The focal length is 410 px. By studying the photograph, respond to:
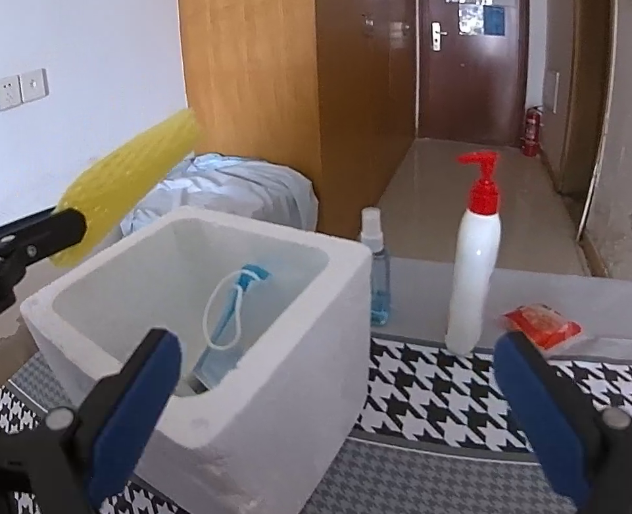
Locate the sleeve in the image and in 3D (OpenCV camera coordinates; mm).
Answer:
(125, 185), at (-101, -36, 193)

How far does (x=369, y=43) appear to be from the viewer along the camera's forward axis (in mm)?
1829

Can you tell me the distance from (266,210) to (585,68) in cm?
222.8

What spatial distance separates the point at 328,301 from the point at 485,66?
146.24 inches

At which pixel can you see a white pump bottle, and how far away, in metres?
[473, 260], 0.329 metres

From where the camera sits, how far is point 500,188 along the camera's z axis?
2611mm

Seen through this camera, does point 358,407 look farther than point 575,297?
No

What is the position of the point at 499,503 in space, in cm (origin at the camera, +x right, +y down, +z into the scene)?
(13.4, 19.0, 24.0)

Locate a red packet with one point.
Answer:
[542,325]

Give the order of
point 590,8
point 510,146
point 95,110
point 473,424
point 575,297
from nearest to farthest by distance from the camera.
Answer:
point 473,424
point 575,297
point 95,110
point 590,8
point 510,146

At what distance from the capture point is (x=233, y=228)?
298mm

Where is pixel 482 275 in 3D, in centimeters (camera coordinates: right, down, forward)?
(14.5, 1.8, 33.3)

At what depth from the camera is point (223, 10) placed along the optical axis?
127.3 cm

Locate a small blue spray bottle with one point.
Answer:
[377,272]

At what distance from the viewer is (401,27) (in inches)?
100.01

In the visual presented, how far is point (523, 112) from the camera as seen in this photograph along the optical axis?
3.21m

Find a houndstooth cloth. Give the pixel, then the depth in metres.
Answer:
[467,432], 0.304 metres

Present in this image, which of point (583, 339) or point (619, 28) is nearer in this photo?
point (583, 339)

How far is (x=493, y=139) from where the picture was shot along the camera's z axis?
3.45 m

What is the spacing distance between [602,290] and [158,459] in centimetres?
52.5

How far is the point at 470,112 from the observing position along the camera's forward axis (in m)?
3.40

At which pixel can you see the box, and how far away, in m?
[269,365], 0.179 m

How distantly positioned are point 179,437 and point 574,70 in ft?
9.25
